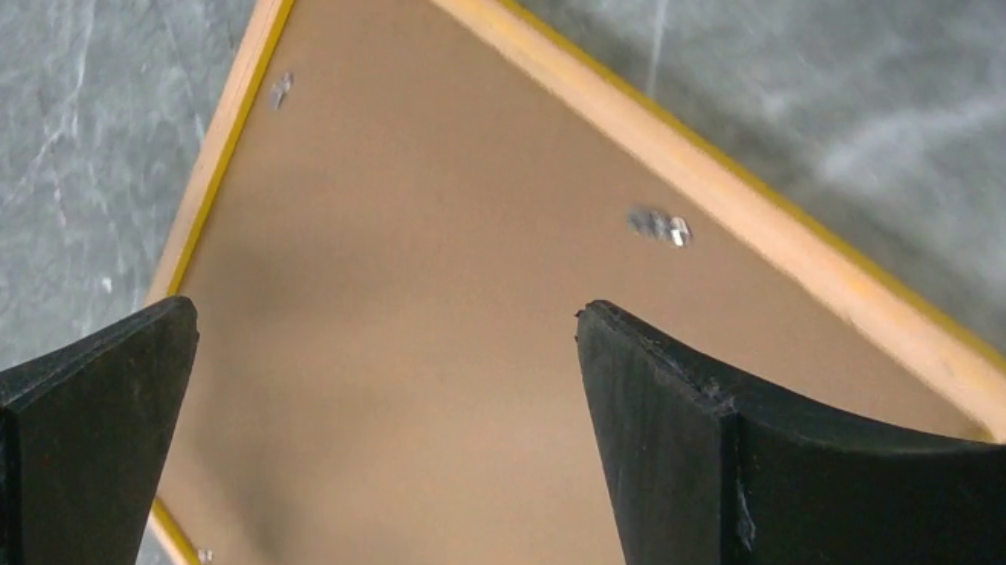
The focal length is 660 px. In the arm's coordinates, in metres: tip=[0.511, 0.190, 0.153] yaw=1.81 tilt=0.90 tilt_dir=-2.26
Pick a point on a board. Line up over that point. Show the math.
Board: at (438, 159)
Where the gripper would land: (611, 222)
Offset right in the image ≈ -0.080 m
Offset up in the image ≈ 0.022 m
Image right, in the arm's axes = (cos(yaw), sin(yaw)) = (cos(1.81), sin(1.81)) = (-0.237, 0.972)
Image up, in the arm's axes = (-sin(yaw), cos(yaw)) = (-0.972, -0.237)
Move = offset right · image right + offset up · image up = -0.080 · (-0.237, 0.972) + 0.022 · (-0.972, -0.237) = (-0.002, -0.083) m
New position = tip + move = (0.511, 0.190) + (-0.002, -0.083) = (0.509, 0.107) m
Distance to move = √((-0.002)² + (-0.083)²) = 0.083 m
Lined up to begin with (within 0.02 m)? 0.083 ≥ 0.02, so no
